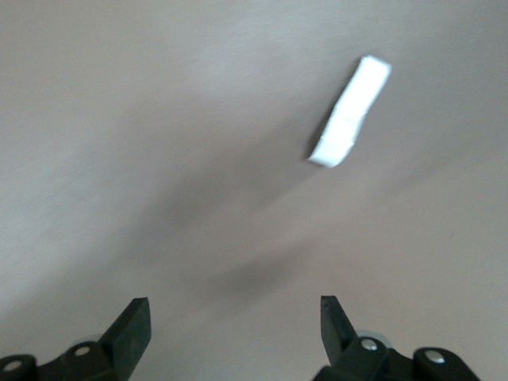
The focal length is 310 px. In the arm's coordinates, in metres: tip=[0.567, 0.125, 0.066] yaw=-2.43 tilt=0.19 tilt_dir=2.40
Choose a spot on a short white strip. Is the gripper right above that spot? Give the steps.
Short white strip: at (351, 110)
Where the gripper would land: (238, 243)
Gap right in the image ~ 0.076 m
Gap up in the image ~ 0.096 m
Image right, in the arm's axes = (cos(yaw), sin(yaw)) = (cos(-2.43), sin(-2.43)) = (-0.757, -0.653)
Image up, in the arm's axes = (-sin(yaw), cos(yaw)) = (0.653, -0.757)
Move = gap right * image right + gap up * image up = 0.076 * (-0.757, -0.653) + 0.096 * (0.653, -0.757) = (0.005, -0.122) m
Goal = tip + move = (0.567, 0.125) + (0.005, -0.122) = (0.572, 0.003) m
Distance to move = sqrt(0.005**2 + (-0.122)**2) = 0.122 m
Lined up (within 0.02 m)? 0.122 >= 0.02, so no
